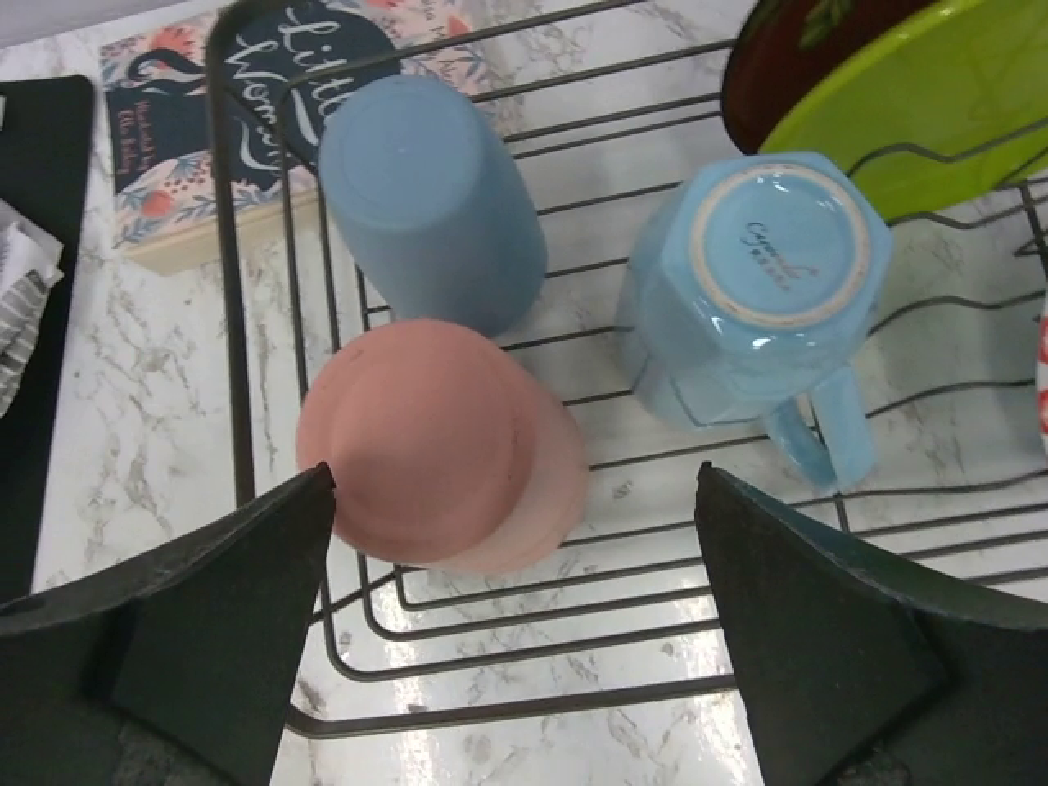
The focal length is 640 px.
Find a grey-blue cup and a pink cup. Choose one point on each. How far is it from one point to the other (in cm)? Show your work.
Grey-blue cup: pixel (429, 197), depth: about 19.2 cm
Pink cup: pixel (434, 442), depth: about 15.4 cm
Gap across the image: about 7.1 cm
Depth gap = 19.2 - 15.4 = 3.8 cm
Distance = sqrt(gap across the image^2 + depth gap^2) = sqrt(7.1^2 + 3.8^2) = 8.1 cm
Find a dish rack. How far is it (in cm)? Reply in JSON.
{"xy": [233, 328], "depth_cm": 20.7}
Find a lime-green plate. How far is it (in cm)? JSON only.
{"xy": [917, 99], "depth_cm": 20.2}
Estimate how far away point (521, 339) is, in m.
0.311
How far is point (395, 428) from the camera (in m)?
0.155
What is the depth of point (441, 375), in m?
0.156
